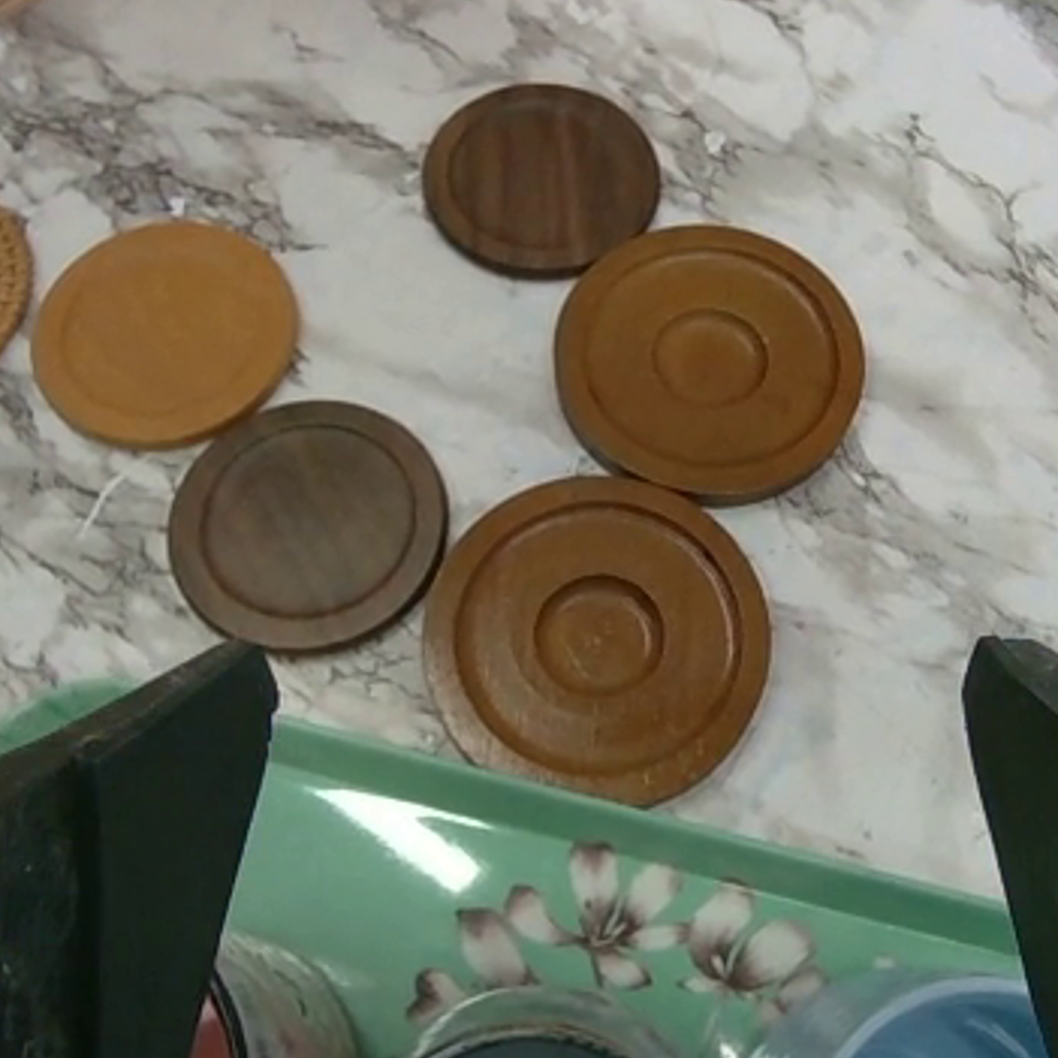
**Can you estimate how wide the dark wooden coaster at (308, 516) actually is? (in centimetres) Digits only.**
8.8

